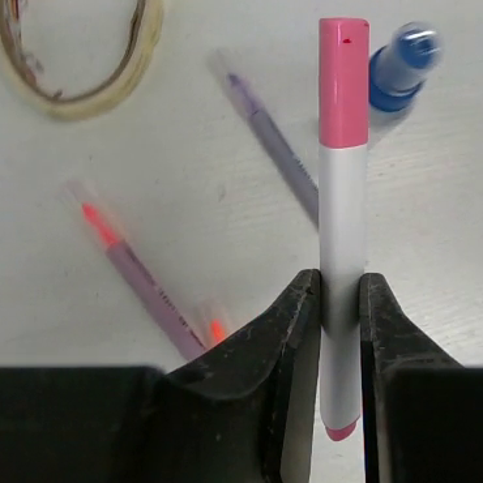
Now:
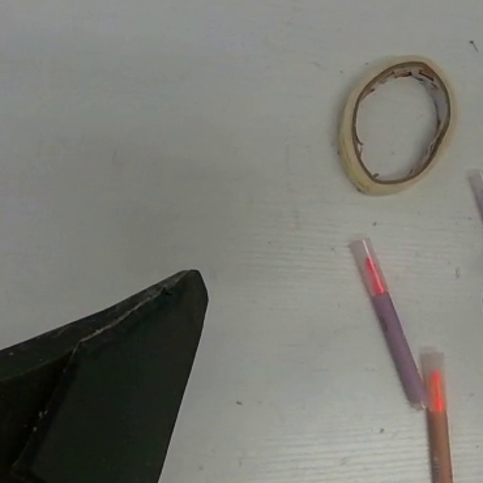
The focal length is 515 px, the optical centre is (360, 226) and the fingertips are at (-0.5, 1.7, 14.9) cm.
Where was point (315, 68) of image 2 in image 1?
out of view
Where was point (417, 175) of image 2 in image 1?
[116, 78]
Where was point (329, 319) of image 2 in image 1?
[58, 294]
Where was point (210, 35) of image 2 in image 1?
out of view
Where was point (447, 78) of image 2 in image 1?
out of view
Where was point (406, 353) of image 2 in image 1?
[167, 310]
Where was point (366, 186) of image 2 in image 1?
[59, 111]
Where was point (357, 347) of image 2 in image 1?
[105, 320]
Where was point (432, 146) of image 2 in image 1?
[130, 33]
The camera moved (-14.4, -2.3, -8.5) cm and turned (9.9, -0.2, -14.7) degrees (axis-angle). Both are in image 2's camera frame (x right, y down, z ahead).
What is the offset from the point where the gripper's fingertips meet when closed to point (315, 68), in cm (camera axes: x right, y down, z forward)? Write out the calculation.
Match in image 1: out of view, so can't triangulate
Depth by eye ≈ 36.6 cm
Right of the camera = (x − centre x) × depth / focal length = (315 − 360) × 36.6 / 515 = -3.2 cm
Down from the camera = (y − centre y) × depth / focal length = (68 − 226) × 36.6 / 515 = -11.2 cm
Offset = (right, down, depth) − fingertips = (-3.2, -11.2, 36.6) − (-0.5, 1.7, 14.9) = (-2.7, -12.9, 21.7) cm
Would the fingertips close on that exact spot? no
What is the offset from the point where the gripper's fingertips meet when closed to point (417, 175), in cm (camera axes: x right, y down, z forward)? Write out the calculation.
Match in image 1: (116, 78)
Lens distortion: small
Corrected for the turn = (116, 78) rotated by (-9.9, 0.2, 14.7) degrees = (161, 116)
Shift in x = 161 − 417 = -256 px
Pixels from centre = 161 − 360 = -199 px
Depth = (focal length × move right − pixels from centre × move ahead) / shift = (515 × (-14.4) − (-199) × (-8.5)) / (-256) = (-7416 − 1691.5) / (-256) = -9107.5 / (-256) = 35.6 cm
Right of the camera = (x − centre x) × depth / focal length = (417 − 360) × 35.6 / 515 = 3.9 cm
Down from the camera = (y − centre y) × depth / focal length = (175 − 226) × 35.6 / 515 = -3.5 cm
Offset = (right, down, depth) − fingertips = (3.9, -3.5, 35.6) − (-0.5, 1.7, 14.9) = (4.4, -5.2, 20.7) cm
Would the fingertips close on that exact spot? no
